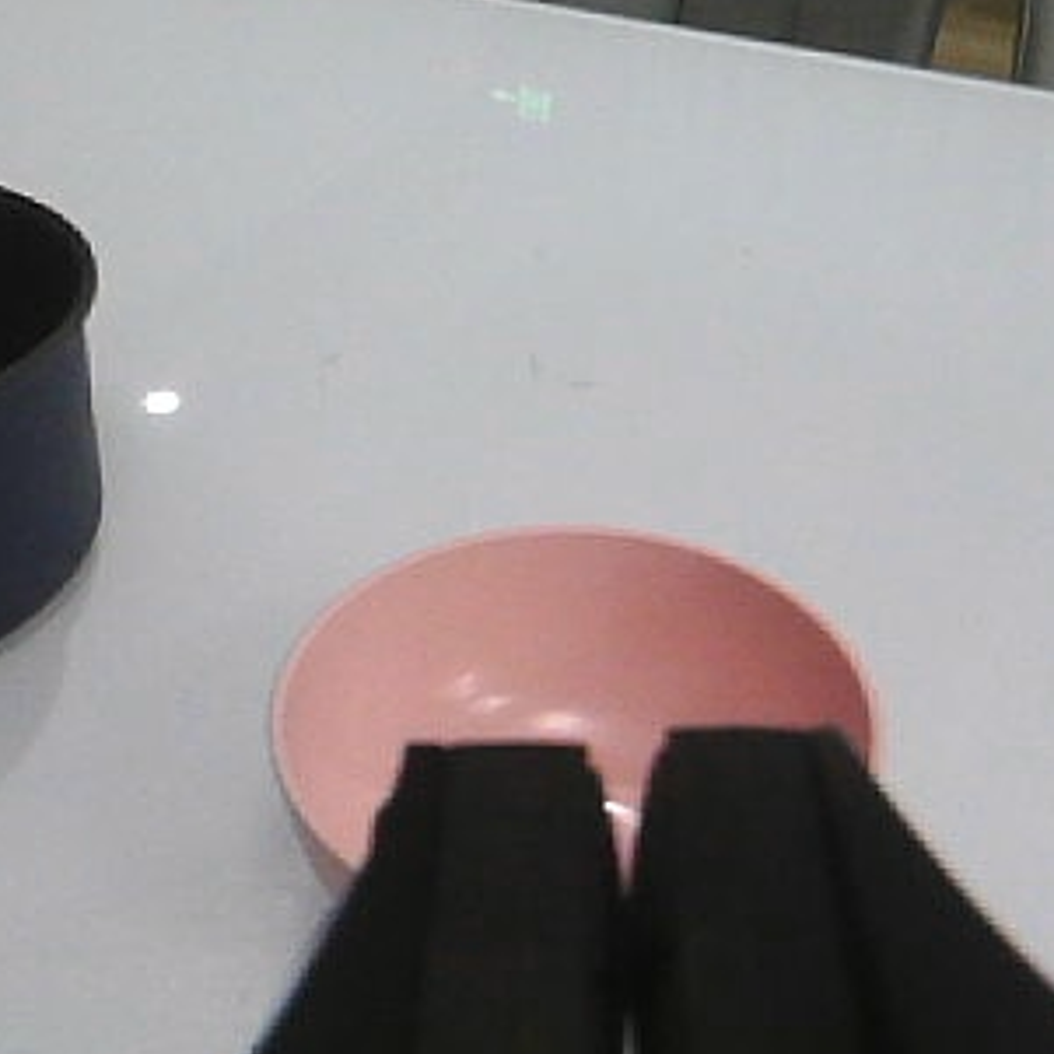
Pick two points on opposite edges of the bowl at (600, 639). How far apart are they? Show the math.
Actual size ≈ 13.4 cm
Opposite edges: (271, 720), (860, 669)
Size in the image = sqrt((860 - 271)^2 + (720 - 669)^2) = 591 px
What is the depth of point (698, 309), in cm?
67.1
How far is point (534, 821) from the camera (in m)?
0.100
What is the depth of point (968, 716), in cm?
47.0
